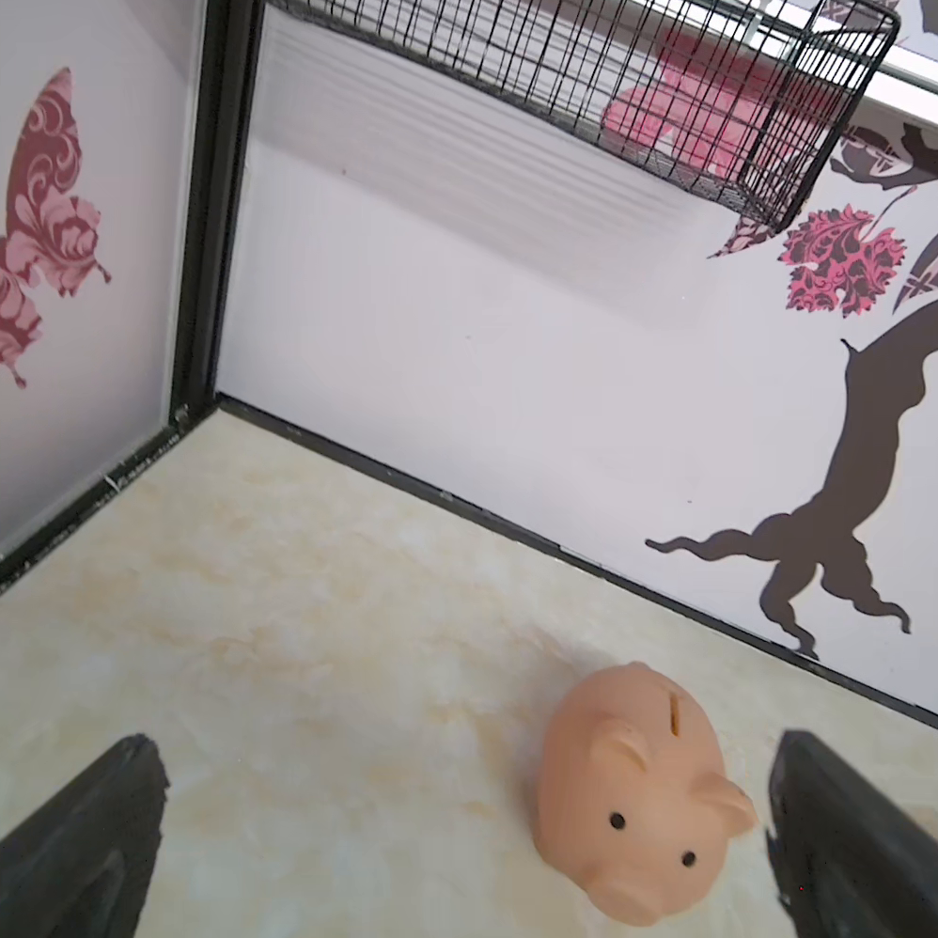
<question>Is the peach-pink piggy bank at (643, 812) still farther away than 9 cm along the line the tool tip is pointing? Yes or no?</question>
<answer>Yes</answer>
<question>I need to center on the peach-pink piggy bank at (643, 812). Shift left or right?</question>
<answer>Right</answer>
